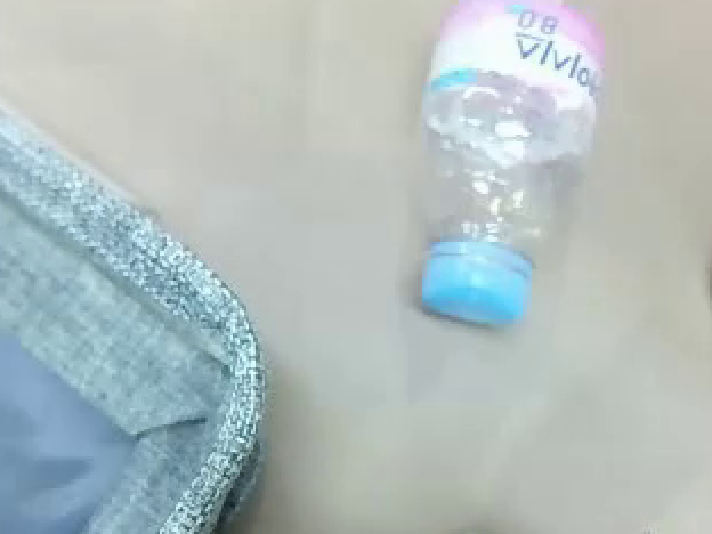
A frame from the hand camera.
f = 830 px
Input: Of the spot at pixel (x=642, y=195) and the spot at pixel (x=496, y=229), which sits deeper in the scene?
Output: The spot at pixel (x=642, y=195) is more distant.
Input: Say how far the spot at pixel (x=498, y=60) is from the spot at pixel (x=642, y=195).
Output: Close to 8.8 centimeters.
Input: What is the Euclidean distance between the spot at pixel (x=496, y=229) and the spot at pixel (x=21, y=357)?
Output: Estimated: 15.1 centimeters.
